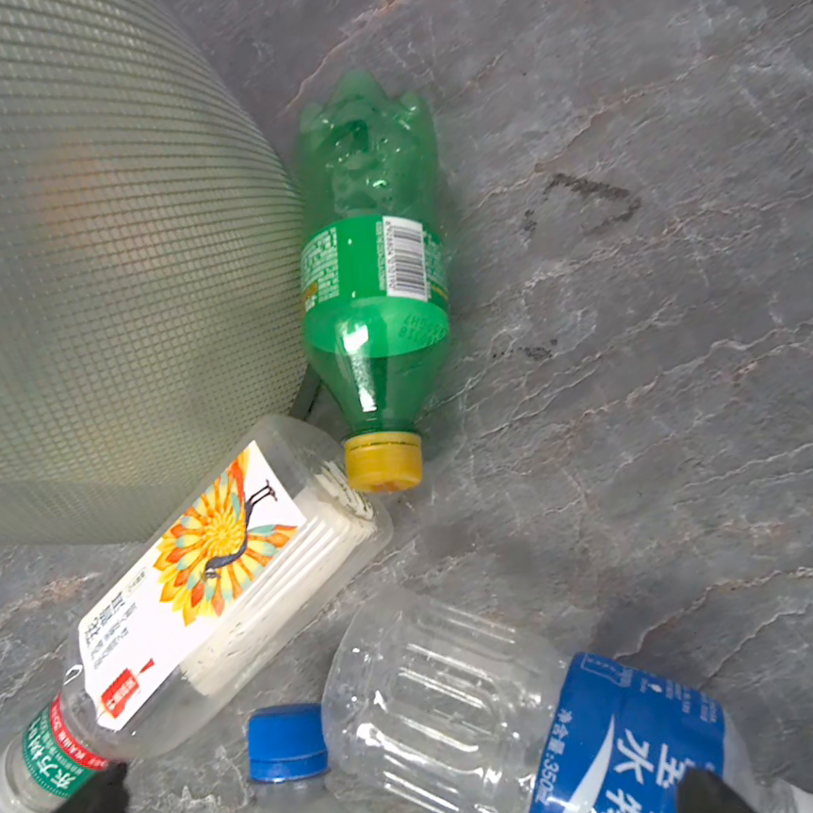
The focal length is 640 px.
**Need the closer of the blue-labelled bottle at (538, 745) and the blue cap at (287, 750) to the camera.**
blue-labelled bottle

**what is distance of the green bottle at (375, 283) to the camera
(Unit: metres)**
0.240

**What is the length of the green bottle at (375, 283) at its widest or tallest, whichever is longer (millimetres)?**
170

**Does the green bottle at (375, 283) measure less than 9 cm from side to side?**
yes

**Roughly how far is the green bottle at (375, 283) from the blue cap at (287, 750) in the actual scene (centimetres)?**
16.6

